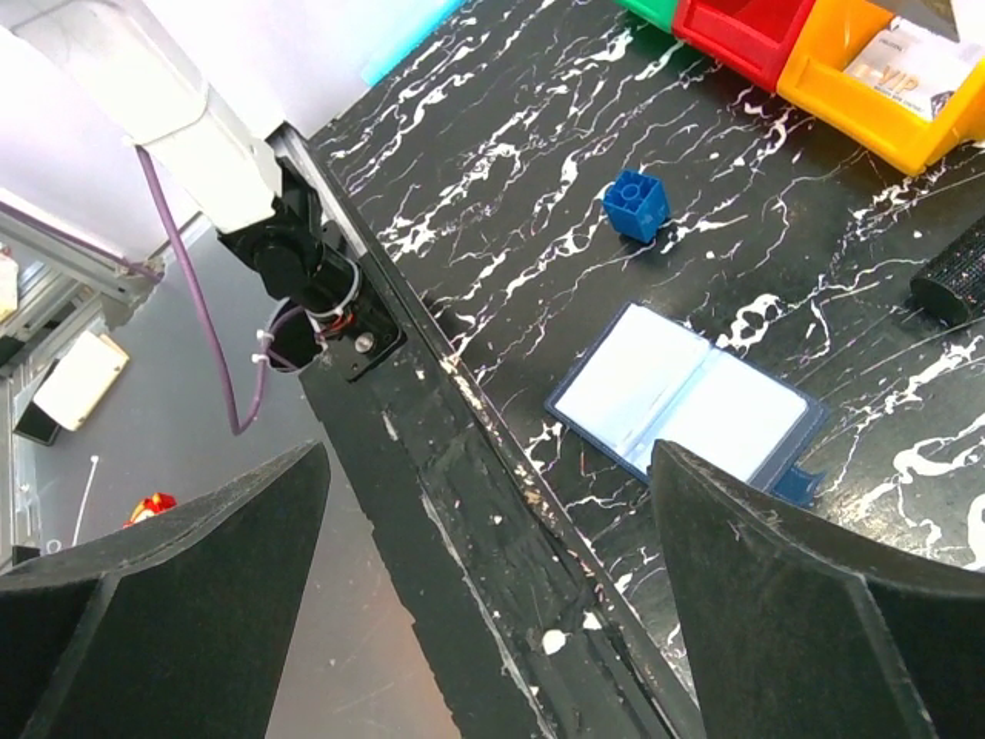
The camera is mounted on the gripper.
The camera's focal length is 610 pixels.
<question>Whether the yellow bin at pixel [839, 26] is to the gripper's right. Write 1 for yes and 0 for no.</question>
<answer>1</answer>
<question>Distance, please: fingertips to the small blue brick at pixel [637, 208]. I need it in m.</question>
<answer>0.331 m</answer>
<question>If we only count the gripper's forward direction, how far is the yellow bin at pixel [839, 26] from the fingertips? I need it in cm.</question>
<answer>36.1 cm</answer>
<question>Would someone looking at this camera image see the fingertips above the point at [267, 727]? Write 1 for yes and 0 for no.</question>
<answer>1</answer>
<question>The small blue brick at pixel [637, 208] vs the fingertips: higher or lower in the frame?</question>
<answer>higher</answer>
